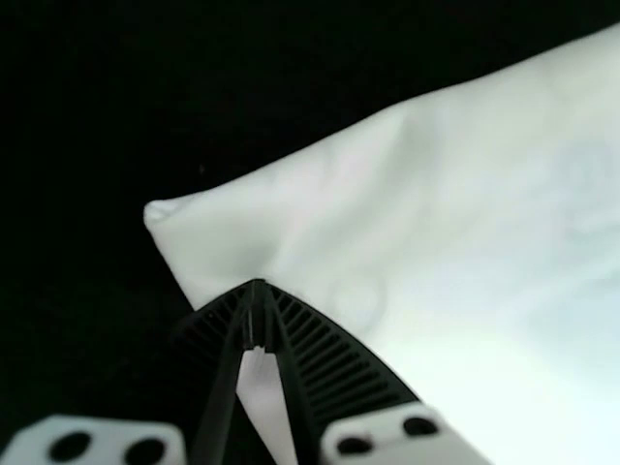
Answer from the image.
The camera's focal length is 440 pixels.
Prompt: How far into the scene is the folded white cloth shirt near x=436, y=243, counting from the camera, in centimetres?
Response: Approximately 16 centimetres.

Prompt: 7 centimetres — is the spot at x=506, y=357 closer than that to the camera? (yes/no)
Response: No.

Prompt: Quick one: depth of the spot at x=499, y=434, in centimetres?
Response: Approximately 16 centimetres.

Prompt: Work out how far the spot at x=299, y=287 is from the camera's viewpoint. Give it in centimetres.
Response: Approximately 15 centimetres.

Prompt: Tell me the distance between the camera and the spot at x=315, y=193. Give it in centimetres.
Response: Approximately 15 centimetres.

Prompt: I want to know how far the spot at x=442, y=309 is from the camera. Give it in centimetres.
Response: Approximately 16 centimetres.

